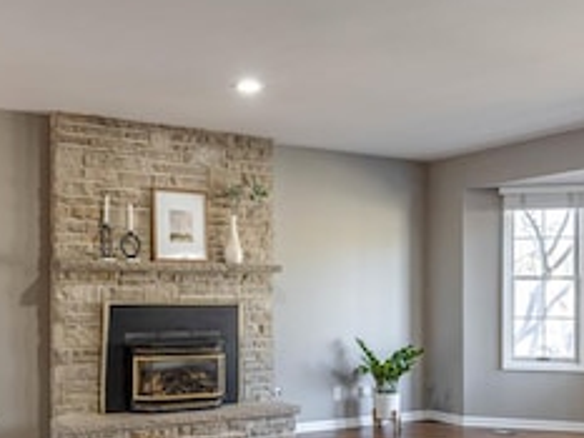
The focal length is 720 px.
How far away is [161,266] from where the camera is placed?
5.60m

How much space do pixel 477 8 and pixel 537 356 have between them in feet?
13.8

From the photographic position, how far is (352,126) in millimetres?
5928

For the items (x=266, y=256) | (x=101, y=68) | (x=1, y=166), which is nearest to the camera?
(x=101, y=68)

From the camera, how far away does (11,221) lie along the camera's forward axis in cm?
518

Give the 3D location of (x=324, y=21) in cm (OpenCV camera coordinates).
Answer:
(15, -94, 367)

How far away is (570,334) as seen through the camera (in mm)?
6691

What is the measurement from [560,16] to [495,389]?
13.4 feet

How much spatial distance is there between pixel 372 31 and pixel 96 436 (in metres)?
3.21

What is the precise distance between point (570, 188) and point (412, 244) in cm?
150

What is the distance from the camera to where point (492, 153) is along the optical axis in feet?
22.5

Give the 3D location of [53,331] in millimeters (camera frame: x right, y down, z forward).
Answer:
(-1771, 847, 5154)

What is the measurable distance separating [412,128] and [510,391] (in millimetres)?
2674

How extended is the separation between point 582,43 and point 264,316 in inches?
128

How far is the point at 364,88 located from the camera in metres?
4.86

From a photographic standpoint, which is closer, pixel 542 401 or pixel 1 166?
pixel 1 166

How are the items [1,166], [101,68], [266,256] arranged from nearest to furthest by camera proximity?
[101,68], [1,166], [266,256]

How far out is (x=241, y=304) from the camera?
6.04 metres

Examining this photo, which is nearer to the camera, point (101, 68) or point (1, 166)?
point (101, 68)

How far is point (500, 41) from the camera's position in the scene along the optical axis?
4.01 meters

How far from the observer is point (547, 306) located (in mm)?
6807

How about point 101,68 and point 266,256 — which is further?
point 266,256

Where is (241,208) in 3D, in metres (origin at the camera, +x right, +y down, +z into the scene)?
(-0.44, -0.06, 6.13)
